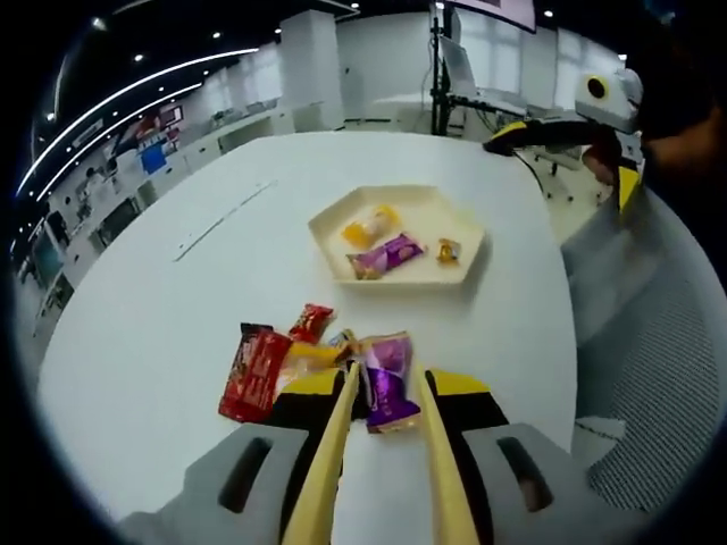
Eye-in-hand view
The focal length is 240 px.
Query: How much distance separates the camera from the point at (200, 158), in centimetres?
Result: 159 centimetres
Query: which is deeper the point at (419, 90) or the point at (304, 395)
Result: The point at (419, 90)
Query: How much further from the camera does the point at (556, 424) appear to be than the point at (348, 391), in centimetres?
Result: 4 centimetres
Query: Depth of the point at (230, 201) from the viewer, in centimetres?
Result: 44 centimetres
